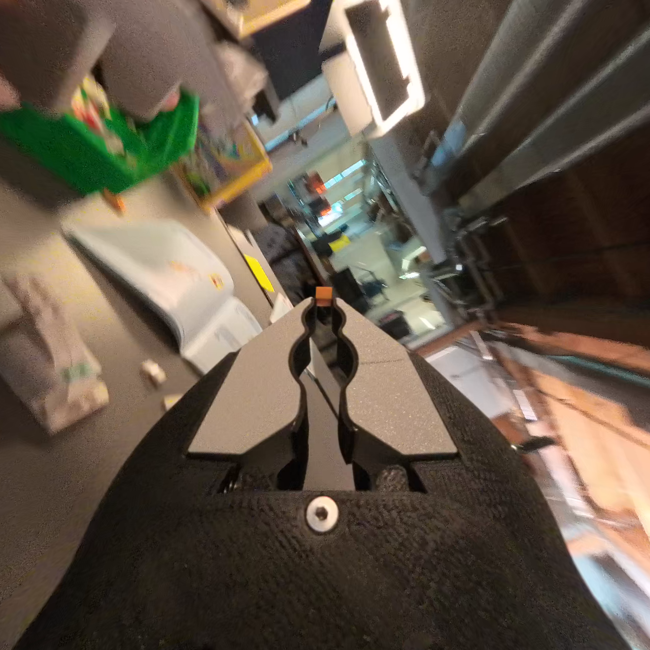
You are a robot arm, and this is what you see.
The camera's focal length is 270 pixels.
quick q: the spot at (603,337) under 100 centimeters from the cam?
No.

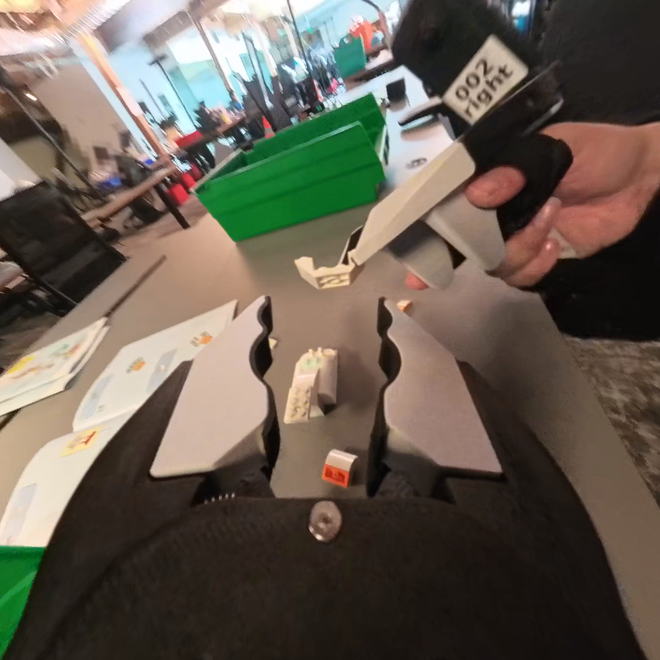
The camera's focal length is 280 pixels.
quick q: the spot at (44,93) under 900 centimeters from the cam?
Yes.

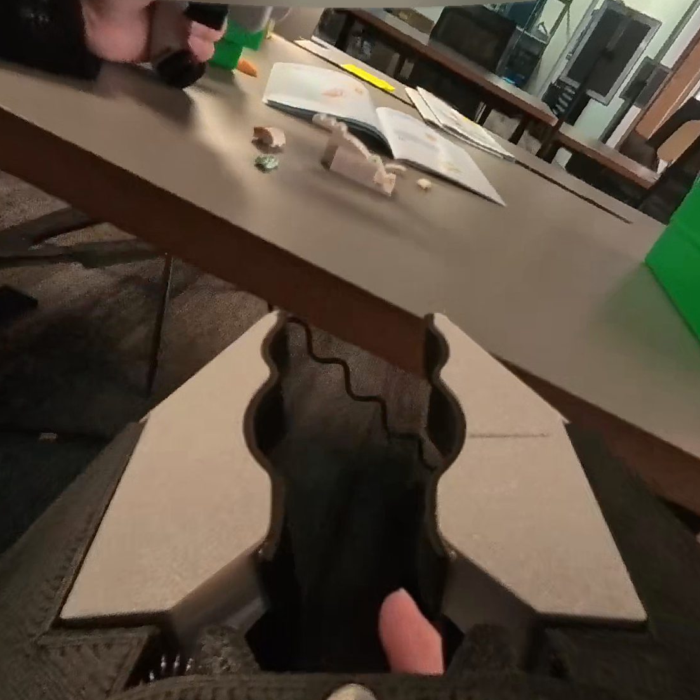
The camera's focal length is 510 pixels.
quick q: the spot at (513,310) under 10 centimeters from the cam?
No.

